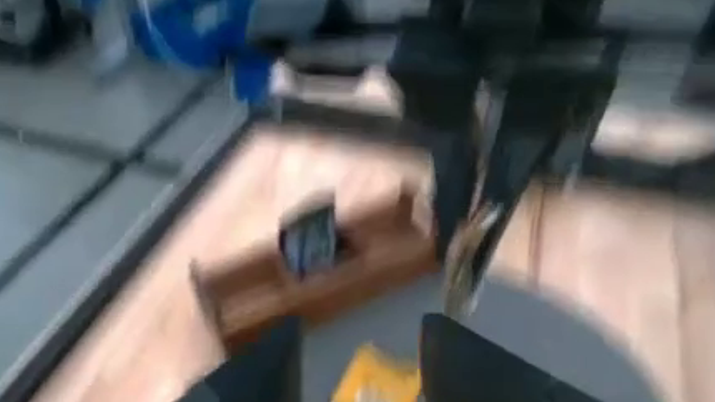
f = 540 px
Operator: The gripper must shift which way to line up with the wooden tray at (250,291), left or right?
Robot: It's left for the wooden tray at (250,291).
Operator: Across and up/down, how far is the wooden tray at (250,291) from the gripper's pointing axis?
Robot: Move the gripper 0.075 m to the left and 0.166 m down.
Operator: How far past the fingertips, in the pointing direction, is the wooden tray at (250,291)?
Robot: It's 0.387 m.
